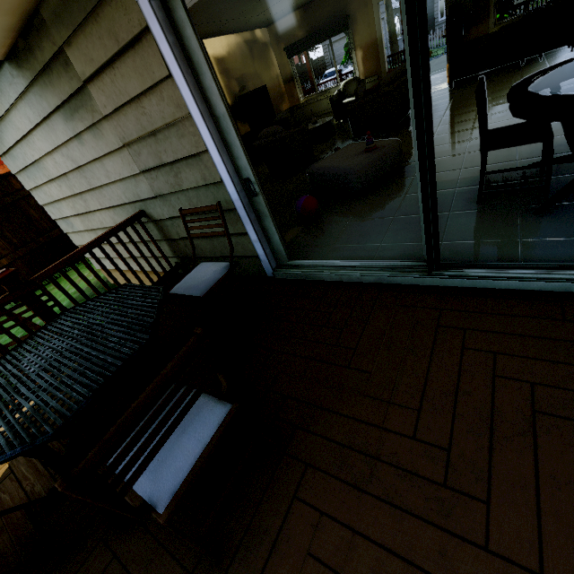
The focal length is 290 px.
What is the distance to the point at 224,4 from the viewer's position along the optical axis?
16.4 ft

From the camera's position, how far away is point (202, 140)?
2189mm

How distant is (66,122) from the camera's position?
284 cm

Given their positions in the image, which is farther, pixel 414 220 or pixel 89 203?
pixel 89 203

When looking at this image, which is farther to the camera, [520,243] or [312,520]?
[520,243]

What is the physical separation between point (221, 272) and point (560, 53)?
826cm

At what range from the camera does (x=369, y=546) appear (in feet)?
3.57

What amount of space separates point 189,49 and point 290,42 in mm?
8562

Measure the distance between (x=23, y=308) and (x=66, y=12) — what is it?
20.6 feet

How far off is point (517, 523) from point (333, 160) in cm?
392

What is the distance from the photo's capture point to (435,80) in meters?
8.12

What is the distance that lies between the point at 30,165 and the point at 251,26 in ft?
22.3

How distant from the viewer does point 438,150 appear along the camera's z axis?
3957 millimetres

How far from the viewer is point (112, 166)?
9.71 feet

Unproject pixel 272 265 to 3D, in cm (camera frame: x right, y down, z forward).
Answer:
(-14, -21, 279)

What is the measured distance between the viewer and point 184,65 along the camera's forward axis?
1912mm

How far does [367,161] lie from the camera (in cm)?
352

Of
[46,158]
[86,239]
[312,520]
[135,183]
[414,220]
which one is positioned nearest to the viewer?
[312,520]

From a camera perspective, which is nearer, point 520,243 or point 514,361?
point 514,361

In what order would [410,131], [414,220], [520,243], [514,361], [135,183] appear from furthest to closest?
[410,131]
[135,183]
[414,220]
[520,243]
[514,361]

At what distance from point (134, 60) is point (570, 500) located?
3289 millimetres

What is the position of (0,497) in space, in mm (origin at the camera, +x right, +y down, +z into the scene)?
(-1880, 1380, 1883)

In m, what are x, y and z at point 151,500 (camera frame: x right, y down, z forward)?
(-0.47, 0.75, 1.00)
